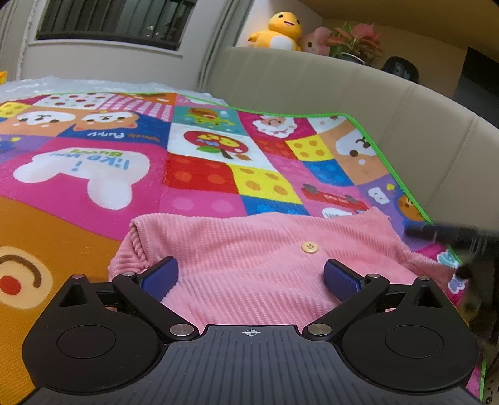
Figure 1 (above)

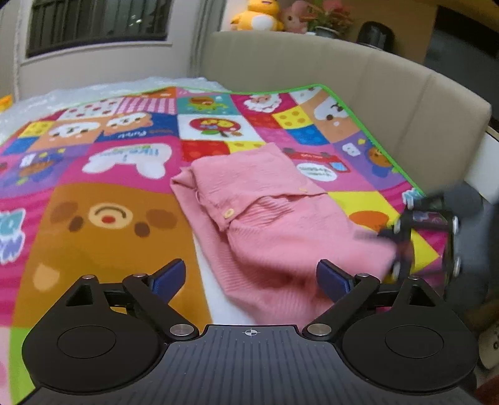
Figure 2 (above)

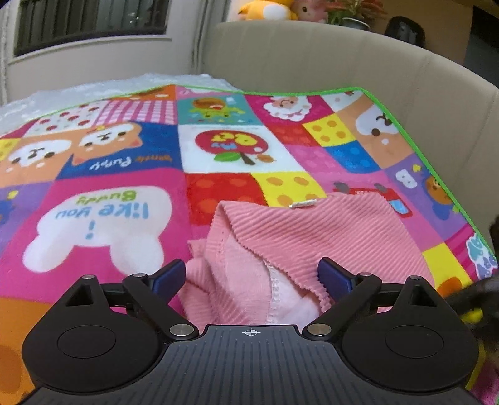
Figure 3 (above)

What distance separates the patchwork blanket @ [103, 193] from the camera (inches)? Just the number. 8.7
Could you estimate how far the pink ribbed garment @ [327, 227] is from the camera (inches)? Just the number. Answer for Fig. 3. 6.2
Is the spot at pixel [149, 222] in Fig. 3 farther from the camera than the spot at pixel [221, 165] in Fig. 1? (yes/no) no
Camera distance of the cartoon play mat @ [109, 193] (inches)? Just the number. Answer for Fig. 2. 9.7
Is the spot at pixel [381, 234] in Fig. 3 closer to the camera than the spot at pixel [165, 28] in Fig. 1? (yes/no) yes
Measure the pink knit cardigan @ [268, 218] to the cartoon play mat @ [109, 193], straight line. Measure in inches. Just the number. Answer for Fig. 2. 7.5
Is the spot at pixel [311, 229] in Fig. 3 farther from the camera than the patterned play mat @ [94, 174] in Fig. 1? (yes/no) no
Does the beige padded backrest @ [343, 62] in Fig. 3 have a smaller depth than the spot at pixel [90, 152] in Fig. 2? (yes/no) no
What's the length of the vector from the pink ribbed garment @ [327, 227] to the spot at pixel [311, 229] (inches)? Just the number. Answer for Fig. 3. 0.5
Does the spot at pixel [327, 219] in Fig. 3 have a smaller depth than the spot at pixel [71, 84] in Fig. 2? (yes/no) yes
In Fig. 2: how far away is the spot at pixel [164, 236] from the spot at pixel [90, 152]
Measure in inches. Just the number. 10.6
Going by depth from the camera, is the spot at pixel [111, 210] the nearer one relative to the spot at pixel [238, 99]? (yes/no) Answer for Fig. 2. yes
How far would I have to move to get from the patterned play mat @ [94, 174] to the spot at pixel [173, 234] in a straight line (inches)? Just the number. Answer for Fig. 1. 4.9
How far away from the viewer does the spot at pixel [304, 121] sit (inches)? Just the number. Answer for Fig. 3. 20.7
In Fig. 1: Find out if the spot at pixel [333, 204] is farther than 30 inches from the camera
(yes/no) no
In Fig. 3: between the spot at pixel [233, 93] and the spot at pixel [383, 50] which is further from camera spot at pixel [233, 93]
